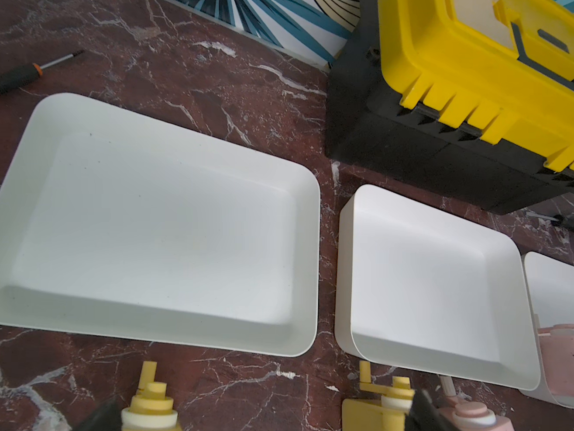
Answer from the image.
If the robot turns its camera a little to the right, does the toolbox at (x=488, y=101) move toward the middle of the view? yes
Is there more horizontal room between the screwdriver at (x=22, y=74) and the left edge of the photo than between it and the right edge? no
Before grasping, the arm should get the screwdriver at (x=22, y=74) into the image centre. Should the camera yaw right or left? left
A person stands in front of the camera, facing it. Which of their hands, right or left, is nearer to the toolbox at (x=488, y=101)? left
